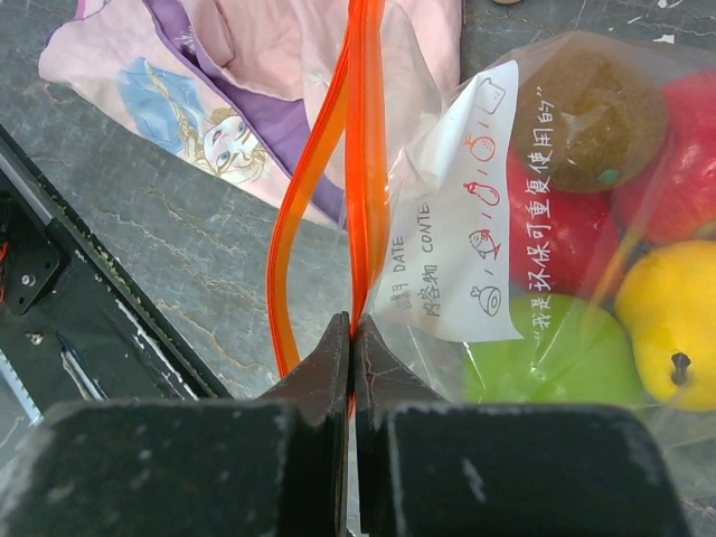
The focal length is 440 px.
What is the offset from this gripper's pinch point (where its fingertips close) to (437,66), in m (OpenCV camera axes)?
(0.053, -0.148, 0.130)

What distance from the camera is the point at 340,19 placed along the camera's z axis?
0.970 feet

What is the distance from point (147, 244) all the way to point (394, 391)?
0.33 metres

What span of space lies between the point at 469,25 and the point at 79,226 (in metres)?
0.36

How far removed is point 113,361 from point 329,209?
21.5 cm

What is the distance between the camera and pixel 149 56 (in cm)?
33.5

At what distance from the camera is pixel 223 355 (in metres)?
0.32

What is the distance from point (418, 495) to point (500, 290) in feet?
0.36

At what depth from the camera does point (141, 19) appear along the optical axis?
0.35 m

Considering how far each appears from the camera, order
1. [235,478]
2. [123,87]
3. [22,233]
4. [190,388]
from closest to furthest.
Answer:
[235,478] → [190,388] → [123,87] → [22,233]

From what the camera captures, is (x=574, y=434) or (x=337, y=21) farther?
(x=337, y=21)

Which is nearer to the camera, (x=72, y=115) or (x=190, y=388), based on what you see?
(x=190, y=388)

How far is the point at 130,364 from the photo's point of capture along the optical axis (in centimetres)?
34.1

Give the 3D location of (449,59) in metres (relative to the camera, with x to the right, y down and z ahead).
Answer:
(0.059, -0.135, 0.278)

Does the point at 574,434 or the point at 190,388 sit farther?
the point at 190,388

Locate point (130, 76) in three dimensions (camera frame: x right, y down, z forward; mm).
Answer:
(-181, -154, 344)

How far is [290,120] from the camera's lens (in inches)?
12.82

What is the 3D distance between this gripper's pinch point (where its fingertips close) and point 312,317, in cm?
15.3

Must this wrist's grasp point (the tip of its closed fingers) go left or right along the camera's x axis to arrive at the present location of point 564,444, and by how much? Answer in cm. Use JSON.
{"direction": "right", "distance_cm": 1.7}

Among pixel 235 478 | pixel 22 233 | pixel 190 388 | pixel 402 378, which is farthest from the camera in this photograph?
pixel 22 233

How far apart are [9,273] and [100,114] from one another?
0.17 meters

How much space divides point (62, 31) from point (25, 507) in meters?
0.46

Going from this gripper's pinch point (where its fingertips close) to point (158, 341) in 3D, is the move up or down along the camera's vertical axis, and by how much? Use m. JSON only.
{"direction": "down", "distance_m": 0.039}

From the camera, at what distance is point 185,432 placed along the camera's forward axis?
33 mm

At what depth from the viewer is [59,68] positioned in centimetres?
37.1

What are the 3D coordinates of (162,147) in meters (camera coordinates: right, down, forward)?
(-0.163, -0.102, 0.362)

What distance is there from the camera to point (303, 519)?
46 mm
